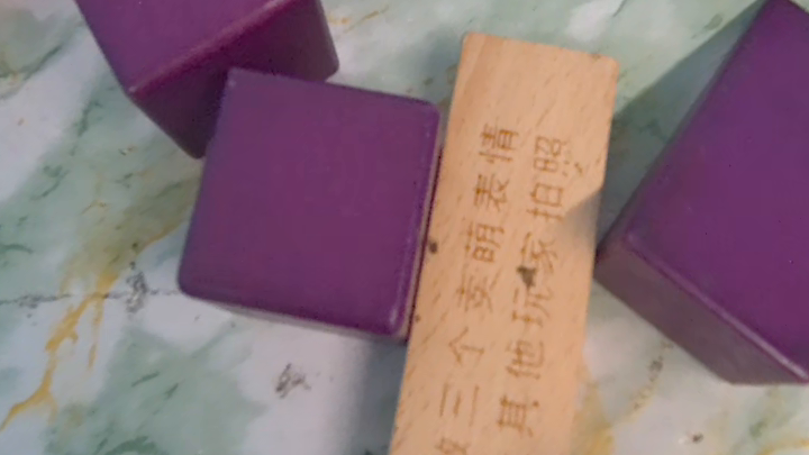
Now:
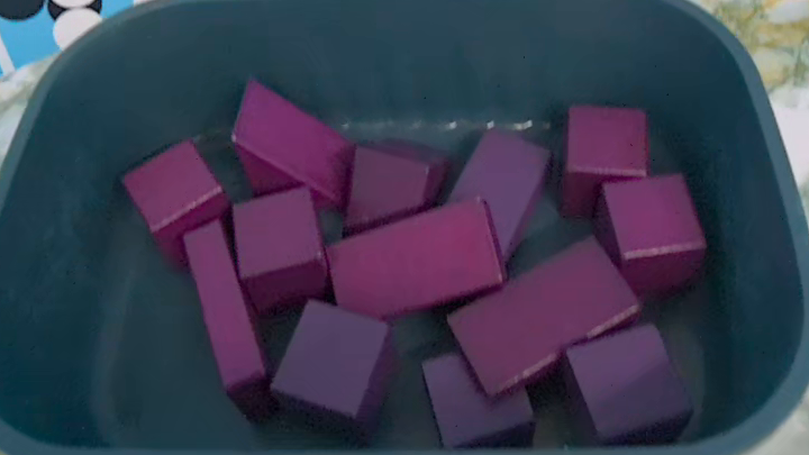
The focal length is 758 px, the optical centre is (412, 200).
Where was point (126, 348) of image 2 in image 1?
out of view
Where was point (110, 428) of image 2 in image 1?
out of view
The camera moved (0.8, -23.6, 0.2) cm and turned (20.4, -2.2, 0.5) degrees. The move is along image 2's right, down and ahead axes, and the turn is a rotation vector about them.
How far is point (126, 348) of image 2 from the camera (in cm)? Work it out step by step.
In image 1: out of view, so can't triangulate
Depth by eye ~ 27.5 cm
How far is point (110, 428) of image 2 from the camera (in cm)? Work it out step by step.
In image 1: out of view, so can't triangulate
Depth by eye ~ 25.9 cm
